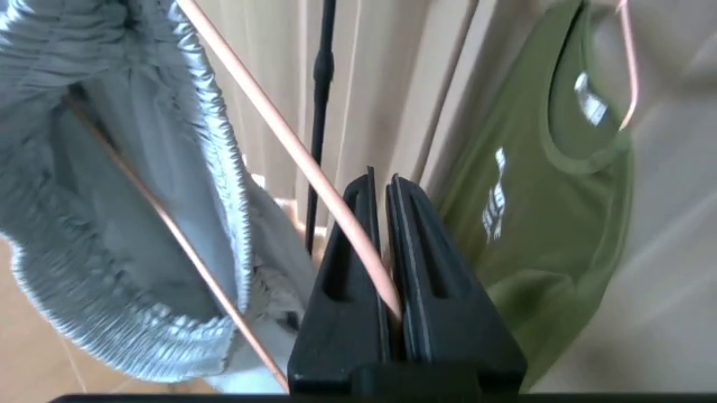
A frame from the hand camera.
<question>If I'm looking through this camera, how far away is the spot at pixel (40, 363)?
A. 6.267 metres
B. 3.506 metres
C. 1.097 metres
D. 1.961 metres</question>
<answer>C.</answer>
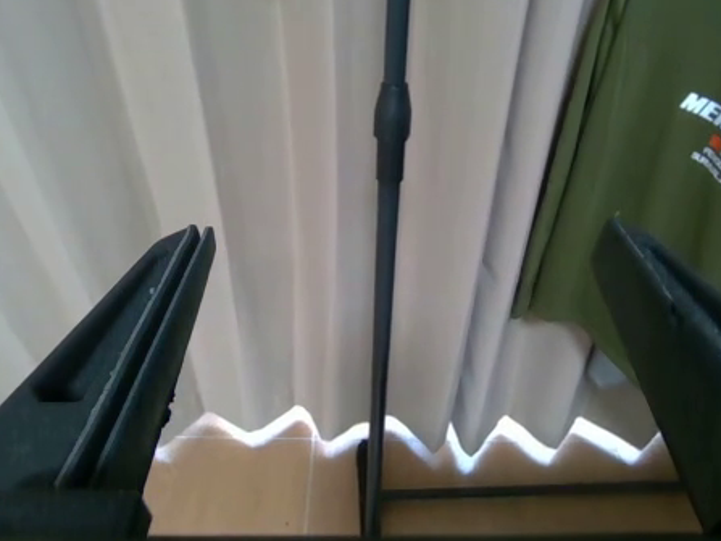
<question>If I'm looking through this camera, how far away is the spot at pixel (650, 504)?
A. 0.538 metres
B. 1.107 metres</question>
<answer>B.</answer>
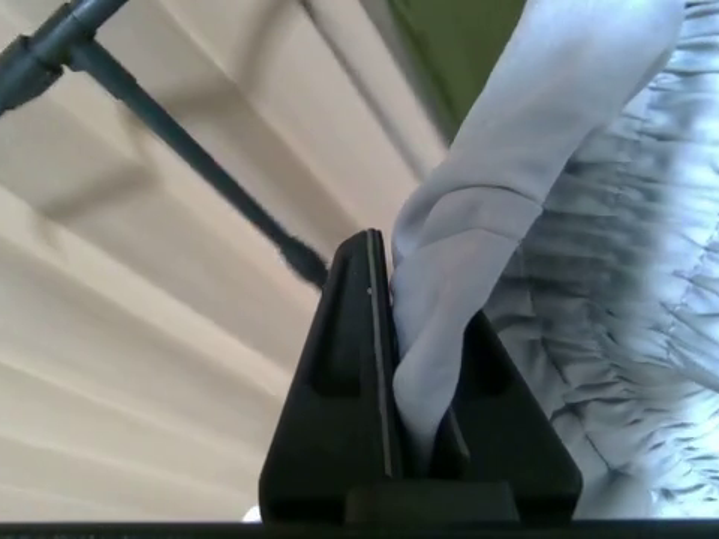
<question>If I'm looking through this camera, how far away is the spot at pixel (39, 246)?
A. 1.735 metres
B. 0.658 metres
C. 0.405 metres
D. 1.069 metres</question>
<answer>B.</answer>
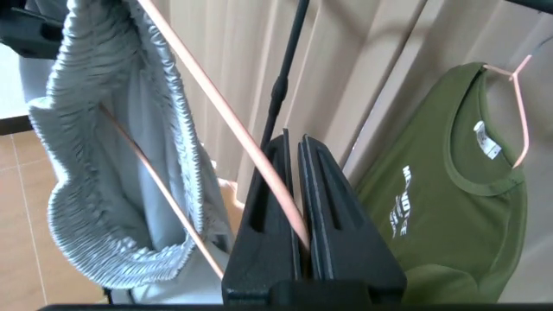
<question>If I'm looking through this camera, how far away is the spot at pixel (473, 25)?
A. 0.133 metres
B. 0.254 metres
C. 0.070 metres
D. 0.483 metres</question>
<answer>D.</answer>
